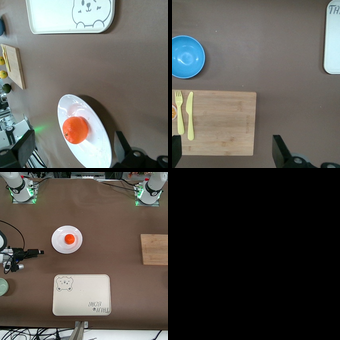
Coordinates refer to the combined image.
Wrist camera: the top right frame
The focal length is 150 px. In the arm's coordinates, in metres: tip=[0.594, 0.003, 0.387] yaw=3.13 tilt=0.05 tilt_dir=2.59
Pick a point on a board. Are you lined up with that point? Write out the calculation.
Board: pixel (219, 122)
Where the gripper would land: (229, 85)
Gap right in the picture ≈ -0.036 m
Gap up in the picture ≈ -0.131 m
Picture right, in the arm's axes = (cos(yaw), sin(yaw)) = (cos(3.13), sin(3.13)) = (-1.000, 0.012)
Picture up, in the arm's axes = (-sin(yaw), cos(yaw)) = (-0.012, -1.000)
Move = gap right × picture right + gap up × picture up = -0.036 × (-1.000, 0.012) + (-0.131) × (-0.012, -1.000) = (0.038, 0.131) m
Goal = tip + move = (0.594, 0.003) + (0.038, 0.131) = (0.632, 0.134) m
Length of the move = √(0.038² + 0.131²) = 0.136 m
Lined up (within 0.02 m)? 0.136 ≥ 0.02, so no
